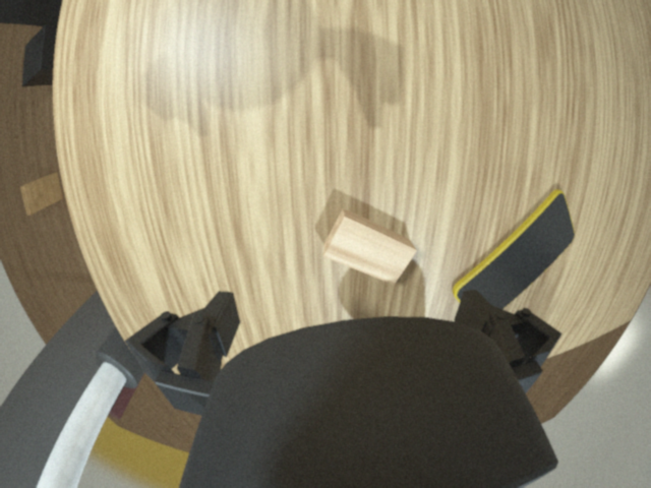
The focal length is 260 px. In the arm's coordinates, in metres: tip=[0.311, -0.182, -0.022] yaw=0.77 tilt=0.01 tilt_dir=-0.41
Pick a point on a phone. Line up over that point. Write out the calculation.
Phone: pixel (522, 254)
Spot straight below the gripper: (342, 237)
Error right in the image ≈ 0.174 m
Error up in the image ≈ -0.022 m
Image right, in the arm's axes = (cos(yaw), sin(yaw)) = (cos(0.77), sin(0.77)) = (0.718, 0.696)
Image up, in the arm's axes = (-sin(yaw), cos(yaw)) = (-0.696, 0.718)
Move = error right · image right + error up · image up = 0.174 · (0.718, 0.696) + (-0.022) · (-0.696, 0.718) = (0.140, 0.105) m
New position = tip + move = (0.311, -0.182) + (0.140, 0.105) = (0.451, -0.077) m
Length of the move = √(0.140² + 0.105²) = 0.175 m
Lined up already (within 0.02 m)? 0.175 ≥ 0.02, so no
